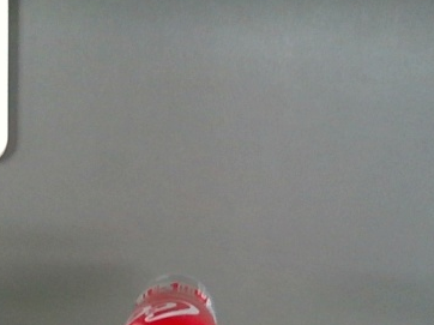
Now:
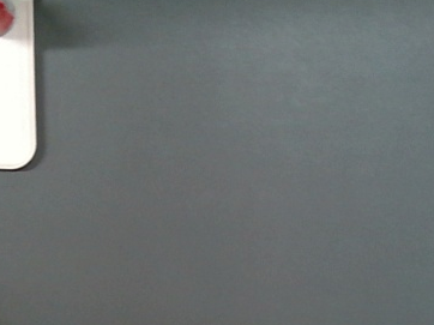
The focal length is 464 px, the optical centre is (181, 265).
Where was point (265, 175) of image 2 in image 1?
[245, 193]
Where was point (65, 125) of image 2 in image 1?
[38, 122]
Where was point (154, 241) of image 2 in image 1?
[125, 249]
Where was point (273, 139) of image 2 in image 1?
[257, 158]
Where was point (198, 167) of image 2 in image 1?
[177, 179]
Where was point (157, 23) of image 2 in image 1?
[145, 20]
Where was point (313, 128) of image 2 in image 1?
[299, 150]
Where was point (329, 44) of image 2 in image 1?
[326, 63]
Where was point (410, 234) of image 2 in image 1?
[381, 263]
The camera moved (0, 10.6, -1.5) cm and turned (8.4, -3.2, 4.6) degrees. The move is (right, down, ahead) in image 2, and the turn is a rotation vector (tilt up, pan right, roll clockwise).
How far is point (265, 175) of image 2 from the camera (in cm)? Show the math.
Match in image 1: (245, 193)
Lens distortion: small
Corrected for the turn = (245, 193) rotated by (-8.4, 3.2, -4.6) degrees = (267, 255)
Disparity in y = 255 − 175 = 80 px
Pixels from centre = 255 − 265 = -10 px
Depth = (focal length × move down − pixels from centre × move ahead) ÷ disparity = (464 × 10.6 − (-10) × (-1.5)) ÷ 80 = (4918.4 − 15) ÷ 80 = 4903.4 ÷ 80 = 61.3 cm
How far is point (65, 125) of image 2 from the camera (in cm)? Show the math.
Match in image 1: (38, 122)
Lens distortion: small
Corrected for the turn = (38, 122) rotated by (-8.4, 3.2, -4.6) degrees = (62, 206)
Disparity in y = 206 − 125 = 81 px
Pixels from centre = 206 − 265 = -59 px
Depth = (focal length × move down − pixels from centre × move ahead) ÷ disparity = (464 × 10.6 − (-59) × (-1.5)) ÷ 81 = (4918.4 − 88.5) ÷ 81 = 4829.9 ÷ 81 = 59.6 cm
